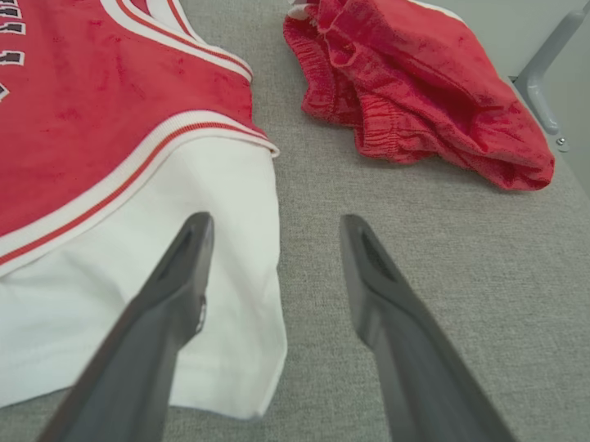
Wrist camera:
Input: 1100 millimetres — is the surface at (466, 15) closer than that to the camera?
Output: yes
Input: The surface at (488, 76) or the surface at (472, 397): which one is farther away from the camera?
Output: The surface at (488, 76), by depth.
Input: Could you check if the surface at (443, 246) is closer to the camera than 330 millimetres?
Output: yes
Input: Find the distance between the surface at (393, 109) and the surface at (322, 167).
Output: About 48 millimetres, straight-line.
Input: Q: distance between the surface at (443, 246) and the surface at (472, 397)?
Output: approx 163 millimetres
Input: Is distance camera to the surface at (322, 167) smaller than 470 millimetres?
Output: yes
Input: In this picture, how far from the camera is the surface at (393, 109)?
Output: 212 millimetres or so.
